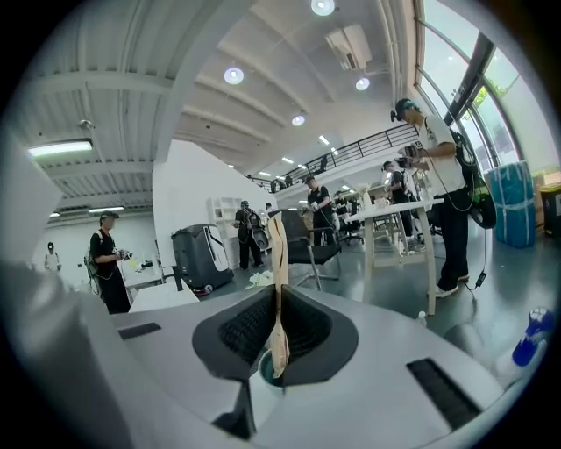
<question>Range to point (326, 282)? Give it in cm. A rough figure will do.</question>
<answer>roughly 142cm</answer>
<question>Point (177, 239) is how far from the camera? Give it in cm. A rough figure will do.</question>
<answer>roughly 176cm</answer>
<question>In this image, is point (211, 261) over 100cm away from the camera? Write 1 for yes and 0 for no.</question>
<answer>1</answer>
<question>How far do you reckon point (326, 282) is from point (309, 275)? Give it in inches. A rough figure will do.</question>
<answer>roughly 11in</answer>
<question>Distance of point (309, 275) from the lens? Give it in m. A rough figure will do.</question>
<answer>roughly 1.64m</answer>
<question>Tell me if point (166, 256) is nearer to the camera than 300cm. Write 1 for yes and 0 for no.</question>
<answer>1</answer>
